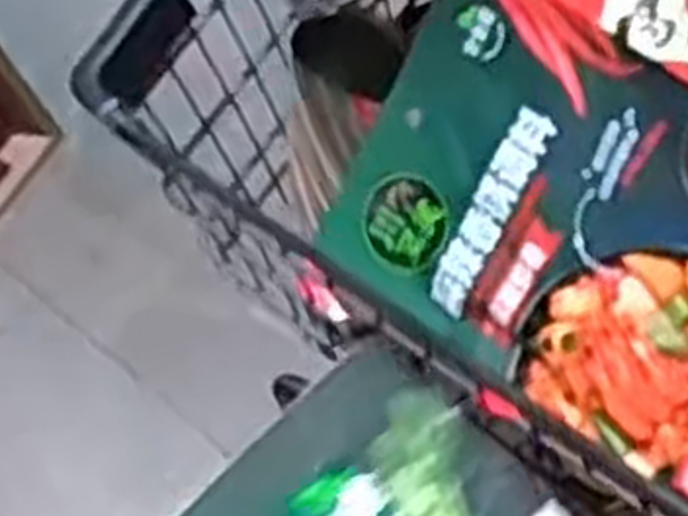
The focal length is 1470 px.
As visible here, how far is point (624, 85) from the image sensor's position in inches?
25.09

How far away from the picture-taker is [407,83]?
69.5 centimetres

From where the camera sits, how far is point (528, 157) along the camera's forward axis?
66.3 centimetres

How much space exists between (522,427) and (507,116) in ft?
0.467

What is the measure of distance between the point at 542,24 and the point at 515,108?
0.132ft

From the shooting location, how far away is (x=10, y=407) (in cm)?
149.5

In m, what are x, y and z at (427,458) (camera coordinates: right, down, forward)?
(0.021, 0.052, 0.382)

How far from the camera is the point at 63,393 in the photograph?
4.914ft

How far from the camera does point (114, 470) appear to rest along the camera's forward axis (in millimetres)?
1479

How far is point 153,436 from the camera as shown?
1.475 meters

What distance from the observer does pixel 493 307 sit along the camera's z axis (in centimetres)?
67.5

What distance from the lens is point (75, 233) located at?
1.488 m

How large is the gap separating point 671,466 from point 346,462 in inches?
11.73

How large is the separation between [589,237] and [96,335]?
911 mm

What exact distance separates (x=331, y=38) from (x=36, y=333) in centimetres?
76.5

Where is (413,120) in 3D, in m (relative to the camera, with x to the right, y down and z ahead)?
(0.033, -0.064, 0.695)

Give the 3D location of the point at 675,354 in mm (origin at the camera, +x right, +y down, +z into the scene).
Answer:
(143, 42, 626)
